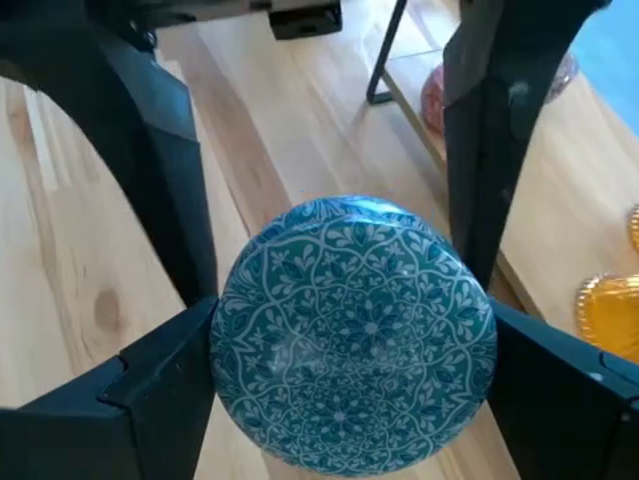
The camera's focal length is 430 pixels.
Quick one: depth of the spot at pixel 20,376? Round it. Reply in plain English.
The spot at pixel 20,376 sits about 27 cm away.
Quick one: depth of the spot at pixel 519,24? Round it. Reply in plain English.
The spot at pixel 519,24 sits about 9 cm away.
Quick one: depth of the spot at pixel 5,335? Round it. Reply in plain English.
The spot at pixel 5,335 sits about 28 cm away.
Quick one: depth of the spot at pixel 298,82? Round it. Reply in plain English.
The spot at pixel 298,82 sits about 44 cm away.
Quick one: depth of the spot at pixel 537,383? Round it. Reply in plain English.
The spot at pixel 537,383 sits about 6 cm away.
Quick one: depth of the spot at pixel 225,202? Round it. Reply in plain English.
The spot at pixel 225,202 sits about 36 cm away.
Estimate the distance between the camera and the spot at pixel 396,79. Round it. Reply in plain English.
Its depth is about 38 cm.
